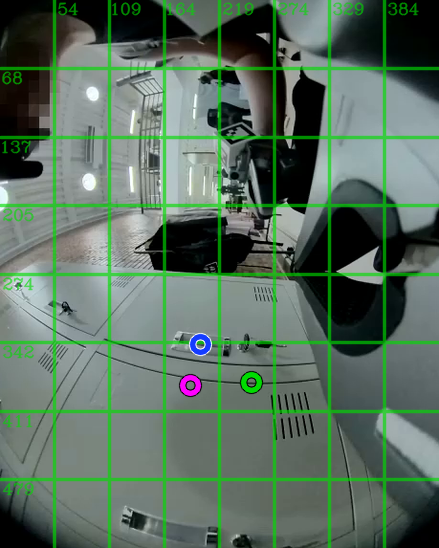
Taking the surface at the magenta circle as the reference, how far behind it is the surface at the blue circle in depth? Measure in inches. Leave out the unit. 2.5
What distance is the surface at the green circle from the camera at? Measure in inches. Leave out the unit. 7.7
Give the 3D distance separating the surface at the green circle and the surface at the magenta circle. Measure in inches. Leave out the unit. 3.7
